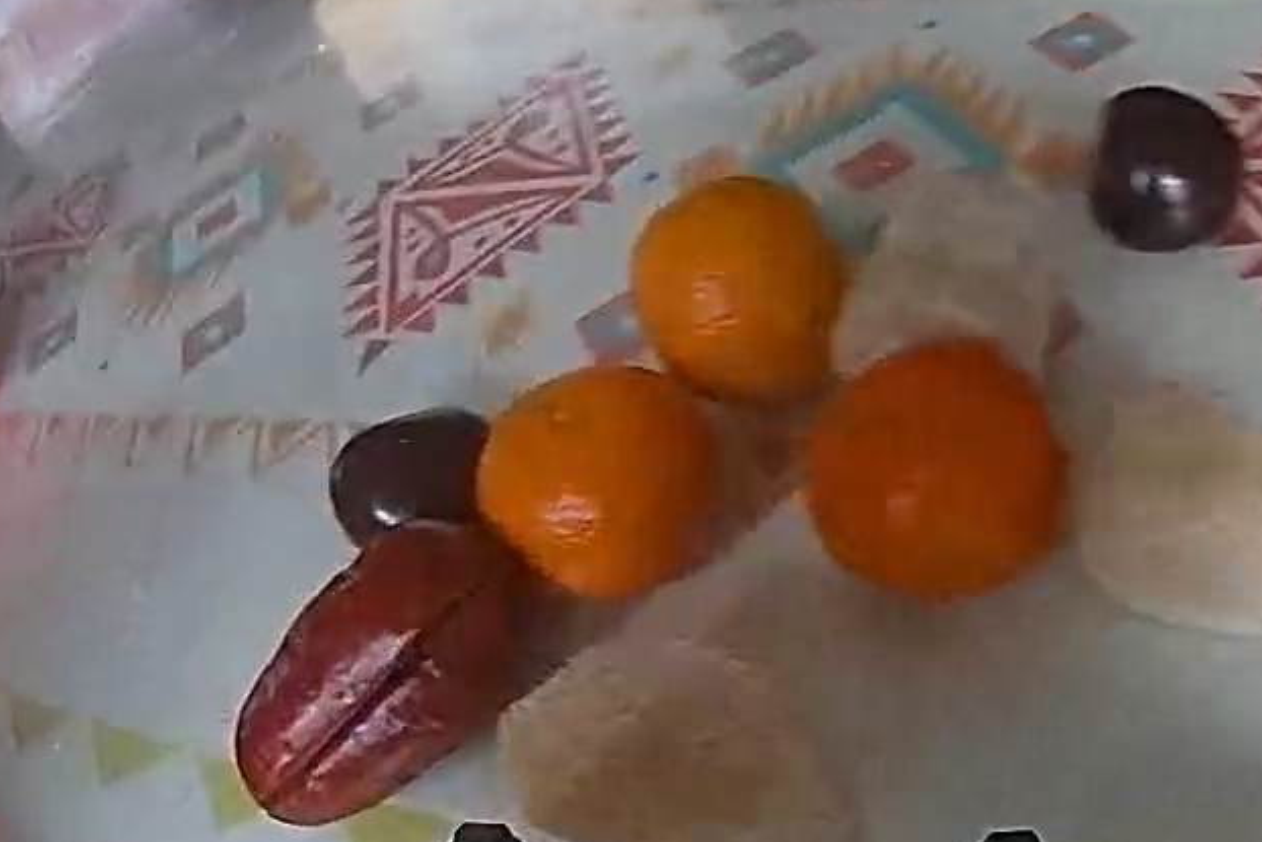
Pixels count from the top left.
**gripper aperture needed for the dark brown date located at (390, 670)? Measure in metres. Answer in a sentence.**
A grasp on the dark brown date located at (390, 670) requires a jaw opening of about 0.027 m.

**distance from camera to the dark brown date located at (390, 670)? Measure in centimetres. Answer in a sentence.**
Looking through the camera, the dark brown date located at (390, 670) is about 15.4 cm away.

